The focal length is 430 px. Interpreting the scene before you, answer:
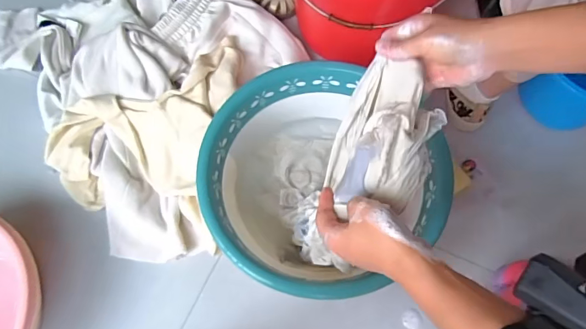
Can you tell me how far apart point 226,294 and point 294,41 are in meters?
0.49

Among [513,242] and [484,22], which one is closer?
[484,22]

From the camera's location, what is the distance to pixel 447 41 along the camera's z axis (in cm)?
39.1

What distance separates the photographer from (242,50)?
82.9cm

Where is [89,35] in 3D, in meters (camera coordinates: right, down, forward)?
(-0.404, -0.256, 0.852)

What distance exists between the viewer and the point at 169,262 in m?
0.72

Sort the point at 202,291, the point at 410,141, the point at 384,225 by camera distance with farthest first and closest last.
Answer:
the point at 202,291
the point at 410,141
the point at 384,225

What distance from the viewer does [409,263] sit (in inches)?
13.66

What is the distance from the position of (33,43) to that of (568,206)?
1.05 metres

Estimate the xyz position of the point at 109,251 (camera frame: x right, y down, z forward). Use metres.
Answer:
(-0.307, 0.145, 0.719)

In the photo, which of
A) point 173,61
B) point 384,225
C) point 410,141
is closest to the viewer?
point 384,225

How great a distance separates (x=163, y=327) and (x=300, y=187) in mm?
316

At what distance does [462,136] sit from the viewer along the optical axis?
0.83 metres

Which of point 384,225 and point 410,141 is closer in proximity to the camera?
point 384,225

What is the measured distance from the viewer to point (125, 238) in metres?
0.72

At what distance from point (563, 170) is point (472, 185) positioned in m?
0.18

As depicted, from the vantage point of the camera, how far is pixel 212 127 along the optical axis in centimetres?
68.1

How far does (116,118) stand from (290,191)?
0.34 m

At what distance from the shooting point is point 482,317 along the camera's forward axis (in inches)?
11.89

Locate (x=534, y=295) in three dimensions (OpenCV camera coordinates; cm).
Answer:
(16.2, 8.8, 28.8)

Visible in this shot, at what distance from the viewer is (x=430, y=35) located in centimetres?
39.7

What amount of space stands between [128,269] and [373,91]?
1.666 feet

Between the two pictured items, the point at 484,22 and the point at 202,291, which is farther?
the point at 202,291
